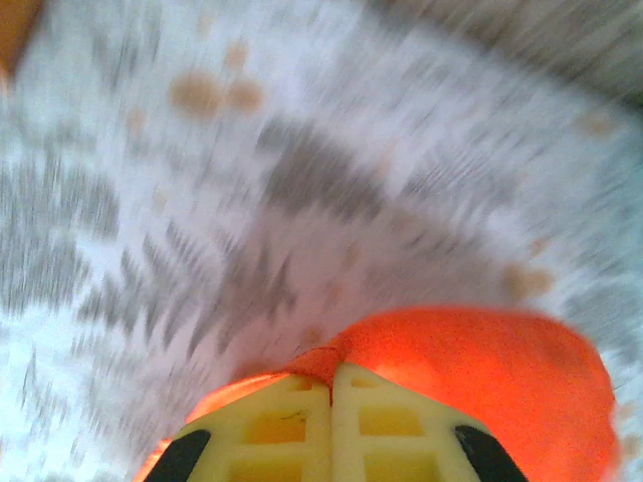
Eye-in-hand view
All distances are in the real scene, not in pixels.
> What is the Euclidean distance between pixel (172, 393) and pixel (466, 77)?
It's about 17.3 inches.
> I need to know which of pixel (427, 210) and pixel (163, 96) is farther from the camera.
Pixel (427, 210) is the farther one.
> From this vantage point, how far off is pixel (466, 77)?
17.7 inches from the camera.
